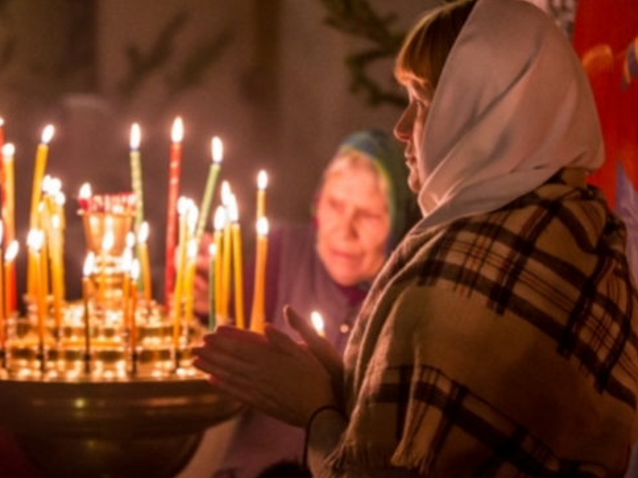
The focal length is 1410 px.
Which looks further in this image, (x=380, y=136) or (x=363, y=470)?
(x=380, y=136)

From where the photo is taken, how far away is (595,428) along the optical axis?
2.01 m

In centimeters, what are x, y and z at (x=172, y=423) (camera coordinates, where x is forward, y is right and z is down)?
(254, -27, 33)

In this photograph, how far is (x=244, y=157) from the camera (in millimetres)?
8527

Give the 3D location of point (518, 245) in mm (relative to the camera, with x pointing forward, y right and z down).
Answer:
(1967, 277, 9)

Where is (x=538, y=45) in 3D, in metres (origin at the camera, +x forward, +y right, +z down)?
(2.06, 0.32, -0.28)

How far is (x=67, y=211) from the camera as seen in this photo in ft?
16.4

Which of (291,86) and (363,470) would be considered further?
(291,86)

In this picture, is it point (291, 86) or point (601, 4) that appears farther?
point (291, 86)

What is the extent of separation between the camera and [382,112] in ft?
18.4

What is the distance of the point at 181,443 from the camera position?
8.81ft

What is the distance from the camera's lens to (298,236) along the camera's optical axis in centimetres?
394

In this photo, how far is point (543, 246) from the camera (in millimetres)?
1979

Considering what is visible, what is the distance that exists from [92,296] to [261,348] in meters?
0.68

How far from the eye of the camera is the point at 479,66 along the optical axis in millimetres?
2014

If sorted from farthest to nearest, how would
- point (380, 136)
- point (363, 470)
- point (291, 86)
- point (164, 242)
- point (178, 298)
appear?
point (291, 86) > point (164, 242) > point (380, 136) > point (178, 298) > point (363, 470)

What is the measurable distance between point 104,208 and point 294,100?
201 inches

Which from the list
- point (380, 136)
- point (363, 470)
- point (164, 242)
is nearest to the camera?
point (363, 470)

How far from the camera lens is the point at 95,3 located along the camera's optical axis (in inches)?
384

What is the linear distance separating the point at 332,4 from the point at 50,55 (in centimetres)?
708

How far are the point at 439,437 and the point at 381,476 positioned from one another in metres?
0.10

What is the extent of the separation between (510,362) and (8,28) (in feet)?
29.1

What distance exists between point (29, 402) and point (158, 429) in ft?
0.80
